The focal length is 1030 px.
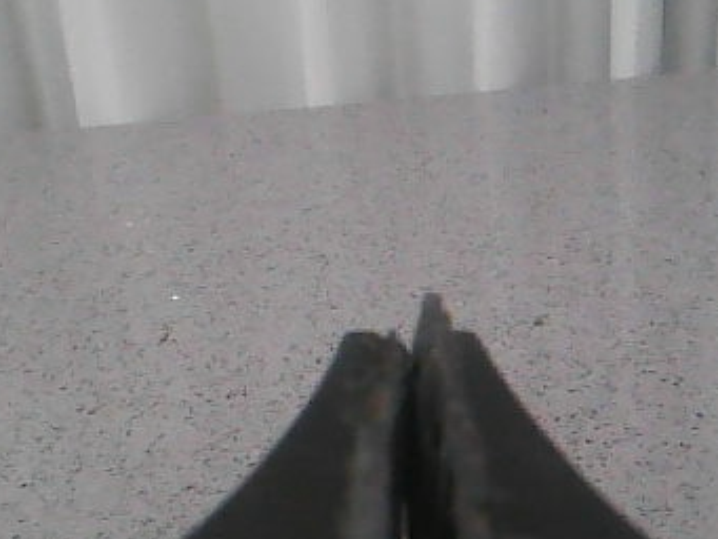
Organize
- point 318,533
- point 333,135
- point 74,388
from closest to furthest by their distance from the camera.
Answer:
1. point 318,533
2. point 74,388
3. point 333,135

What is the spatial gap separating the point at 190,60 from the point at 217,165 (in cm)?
11.7

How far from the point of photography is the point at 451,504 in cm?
8.8

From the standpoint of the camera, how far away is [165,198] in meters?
0.667

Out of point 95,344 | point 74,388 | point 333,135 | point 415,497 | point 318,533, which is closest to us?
point 318,533

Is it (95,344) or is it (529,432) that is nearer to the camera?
(529,432)

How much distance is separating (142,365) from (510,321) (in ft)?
0.574

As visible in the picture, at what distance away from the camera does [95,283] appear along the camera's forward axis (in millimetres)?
574

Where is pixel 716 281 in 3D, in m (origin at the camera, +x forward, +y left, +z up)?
(0.511, -0.179, -0.006)

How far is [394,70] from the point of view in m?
0.796

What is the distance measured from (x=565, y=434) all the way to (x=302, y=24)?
1.455 feet

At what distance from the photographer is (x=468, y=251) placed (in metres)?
0.564

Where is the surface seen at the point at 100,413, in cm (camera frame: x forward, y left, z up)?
(46.7, 11.2, -6.2)

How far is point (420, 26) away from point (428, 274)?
29.9 centimetres

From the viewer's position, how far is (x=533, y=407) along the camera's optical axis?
1.434 feet

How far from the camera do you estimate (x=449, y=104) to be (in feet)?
2.555

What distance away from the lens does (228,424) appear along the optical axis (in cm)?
44.9

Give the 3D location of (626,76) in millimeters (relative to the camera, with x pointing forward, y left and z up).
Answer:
(791, -210, 151)

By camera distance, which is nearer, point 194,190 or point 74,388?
point 74,388

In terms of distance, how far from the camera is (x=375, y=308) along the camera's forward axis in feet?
1.714

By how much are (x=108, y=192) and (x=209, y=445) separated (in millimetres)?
294

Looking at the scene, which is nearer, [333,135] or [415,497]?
[415,497]

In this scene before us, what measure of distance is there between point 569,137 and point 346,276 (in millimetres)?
228
